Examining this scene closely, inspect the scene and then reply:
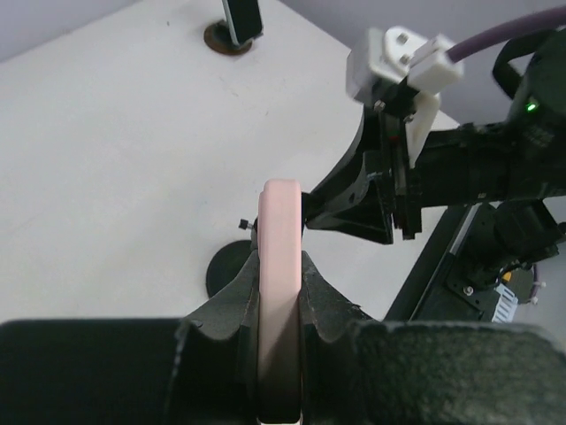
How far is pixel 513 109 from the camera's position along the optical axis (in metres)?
0.197

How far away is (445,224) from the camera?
0.583 m

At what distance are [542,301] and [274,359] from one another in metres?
0.626

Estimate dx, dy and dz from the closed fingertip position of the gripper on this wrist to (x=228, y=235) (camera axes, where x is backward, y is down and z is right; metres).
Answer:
(-0.339, 0.008, -0.078)

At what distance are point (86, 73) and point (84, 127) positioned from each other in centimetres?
11.2

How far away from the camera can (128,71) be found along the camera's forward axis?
584mm

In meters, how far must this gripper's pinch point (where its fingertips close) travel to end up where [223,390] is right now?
0.094

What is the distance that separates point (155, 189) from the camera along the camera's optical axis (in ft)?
1.632

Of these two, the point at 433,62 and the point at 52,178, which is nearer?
the point at 433,62

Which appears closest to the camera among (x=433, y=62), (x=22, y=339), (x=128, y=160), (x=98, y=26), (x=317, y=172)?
(x=22, y=339)

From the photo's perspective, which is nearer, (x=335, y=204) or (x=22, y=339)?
(x=22, y=339)

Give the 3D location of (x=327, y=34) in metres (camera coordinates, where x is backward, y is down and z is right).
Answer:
(-0.748, -0.396, 0.092)

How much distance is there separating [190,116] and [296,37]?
0.315 metres

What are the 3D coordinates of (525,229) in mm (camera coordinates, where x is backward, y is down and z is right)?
(-446, 15, 313)

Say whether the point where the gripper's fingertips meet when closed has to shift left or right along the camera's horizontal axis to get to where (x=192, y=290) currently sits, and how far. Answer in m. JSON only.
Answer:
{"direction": "left", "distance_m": 0.117}

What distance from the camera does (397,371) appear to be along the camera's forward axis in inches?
1.21

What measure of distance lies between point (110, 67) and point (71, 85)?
0.072 metres

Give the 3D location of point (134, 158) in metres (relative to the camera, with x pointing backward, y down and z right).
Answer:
(-0.512, -0.087, -0.223)

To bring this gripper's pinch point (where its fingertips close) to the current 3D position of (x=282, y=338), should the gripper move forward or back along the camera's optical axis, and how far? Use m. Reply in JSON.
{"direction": "back", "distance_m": 0.052}

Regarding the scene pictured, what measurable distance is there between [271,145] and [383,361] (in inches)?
22.13

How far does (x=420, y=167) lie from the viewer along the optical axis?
239mm

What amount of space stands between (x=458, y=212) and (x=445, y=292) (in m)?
0.160

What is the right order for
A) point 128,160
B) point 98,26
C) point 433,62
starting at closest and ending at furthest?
point 433,62 → point 128,160 → point 98,26

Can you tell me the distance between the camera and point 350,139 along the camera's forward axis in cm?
62.2

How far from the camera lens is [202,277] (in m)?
0.455

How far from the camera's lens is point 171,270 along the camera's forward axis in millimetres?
450

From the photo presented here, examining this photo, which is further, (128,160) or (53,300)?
(128,160)
